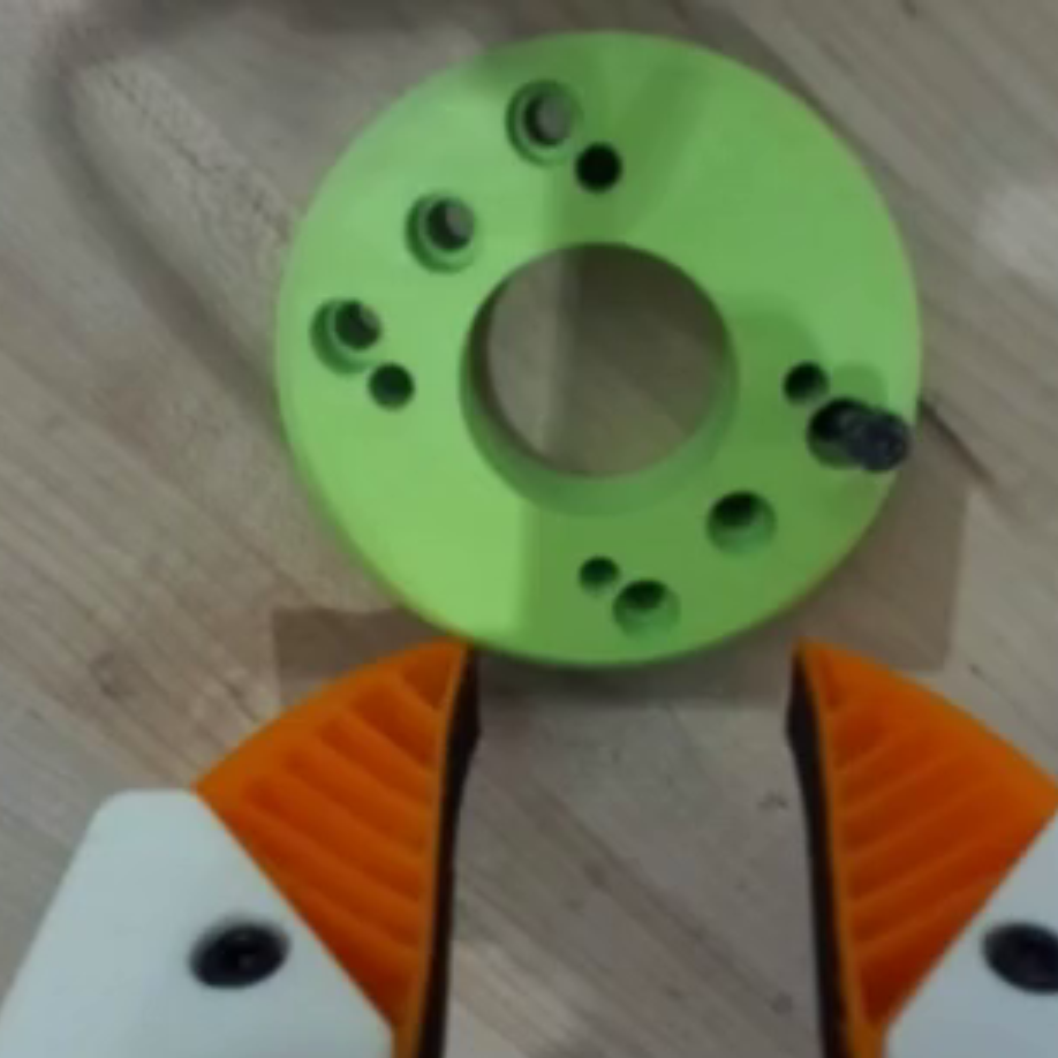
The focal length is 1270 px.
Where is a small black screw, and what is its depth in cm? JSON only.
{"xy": [866, 437], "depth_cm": 17.1}
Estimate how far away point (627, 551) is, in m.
0.183
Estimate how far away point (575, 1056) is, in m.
0.250
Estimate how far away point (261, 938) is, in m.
0.118
